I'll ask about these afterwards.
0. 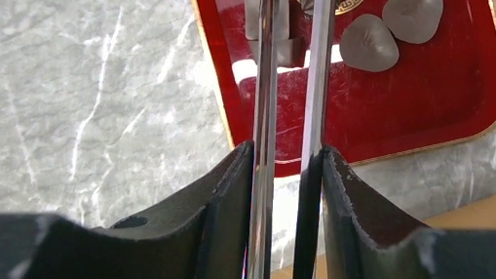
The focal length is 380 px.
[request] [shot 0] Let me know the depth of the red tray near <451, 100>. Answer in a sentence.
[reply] Its depth is about 23 cm.
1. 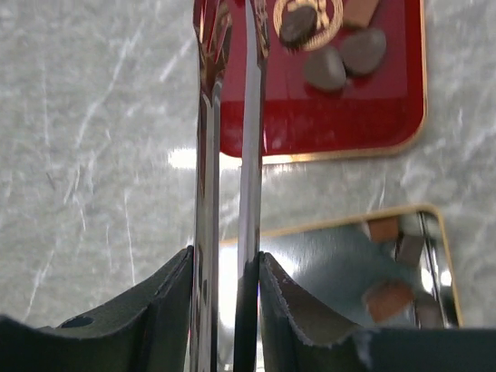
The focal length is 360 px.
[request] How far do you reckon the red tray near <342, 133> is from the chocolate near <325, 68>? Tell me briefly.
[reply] Around 5 cm, point to point.
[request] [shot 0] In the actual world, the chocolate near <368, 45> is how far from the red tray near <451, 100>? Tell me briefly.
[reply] Close to 6 cm.
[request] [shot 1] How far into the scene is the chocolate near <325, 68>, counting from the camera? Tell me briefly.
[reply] 26 cm from the camera.
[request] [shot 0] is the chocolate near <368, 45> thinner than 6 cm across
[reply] Yes.
